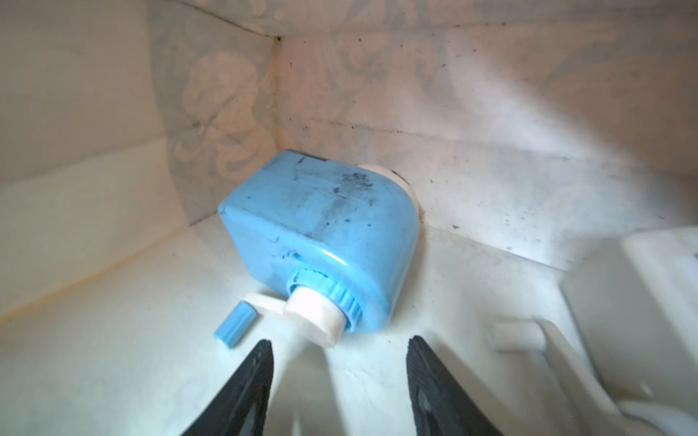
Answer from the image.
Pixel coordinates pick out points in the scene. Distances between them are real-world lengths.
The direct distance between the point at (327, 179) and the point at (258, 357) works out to 0.081 m.
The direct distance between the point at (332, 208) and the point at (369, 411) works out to 0.078 m.
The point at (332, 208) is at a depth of 0.113 m.
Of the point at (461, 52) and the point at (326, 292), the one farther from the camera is the point at (461, 52).
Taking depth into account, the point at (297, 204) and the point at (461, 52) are 0.113 m apart.
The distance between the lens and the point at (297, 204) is 0.116 m.
